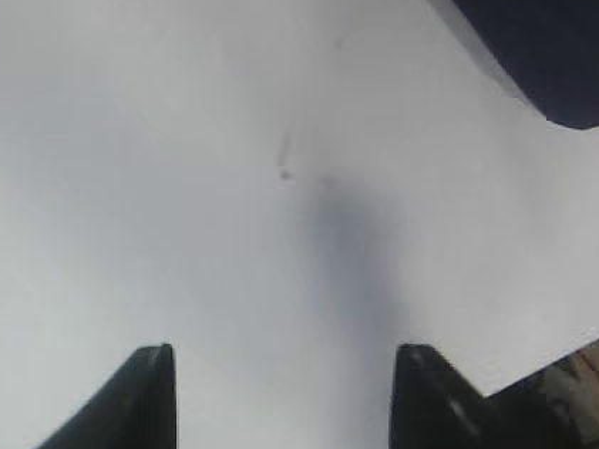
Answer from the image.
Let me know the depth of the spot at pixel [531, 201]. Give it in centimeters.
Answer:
Roughly 38.5 centimeters
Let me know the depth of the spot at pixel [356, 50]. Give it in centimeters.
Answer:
Roughly 36.5 centimeters
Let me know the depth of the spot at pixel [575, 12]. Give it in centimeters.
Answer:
Roughly 30.0 centimeters
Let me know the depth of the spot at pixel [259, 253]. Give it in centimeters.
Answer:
Roughly 36.2 centimeters
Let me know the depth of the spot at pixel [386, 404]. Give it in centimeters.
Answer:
Roughly 37.8 centimeters
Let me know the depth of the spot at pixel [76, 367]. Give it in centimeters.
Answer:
Roughly 35.0 centimeters
